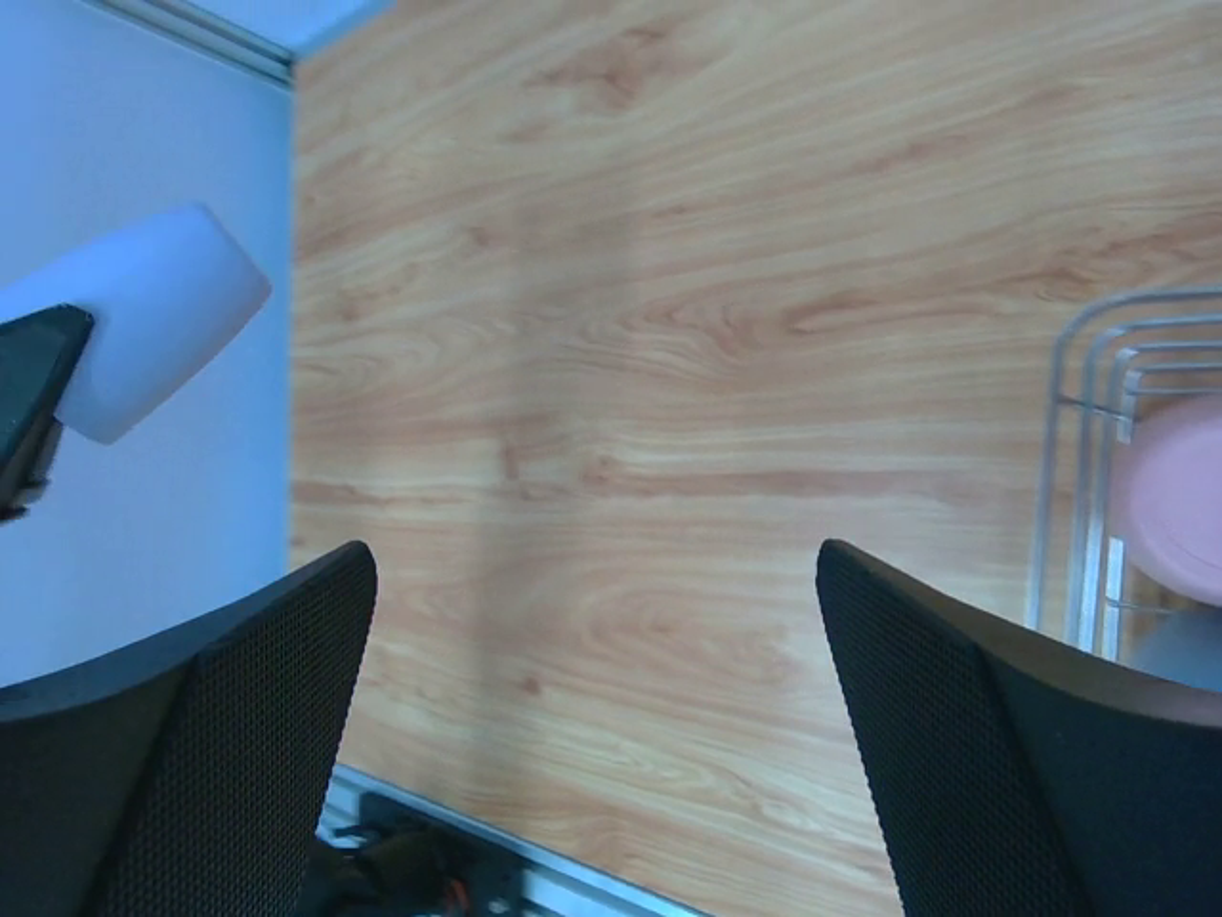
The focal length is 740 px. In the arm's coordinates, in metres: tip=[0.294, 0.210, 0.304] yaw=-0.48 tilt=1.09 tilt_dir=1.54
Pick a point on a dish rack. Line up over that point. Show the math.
Dish rack: pixel (1138, 352)
Where the gripper would land: (968, 522)
Error right in the image ≈ 0.073 m
Error up in the image ≈ 0.077 m
Image right, in the arm's axes = (cos(yaw), sin(yaw)) = (cos(-0.48), sin(-0.48)) = (0.887, -0.462)
Image up, in the arm's axes = (-sin(yaw), cos(yaw)) = (0.462, 0.887)
Move = error right × image right + error up × image up = 0.073 × (0.887, -0.462) + 0.077 × (0.462, 0.887) = (0.100, 0.035) m
New position = tip + move = (0.294, 0.210) + (0.100, 0.035) = (0.394, 0.245) m
Distance to move = √(0.100² + 0.035²) = 0.106 m
Lined up before the move (within 0.02 m)? 0.106 ≥ 0.02, so no
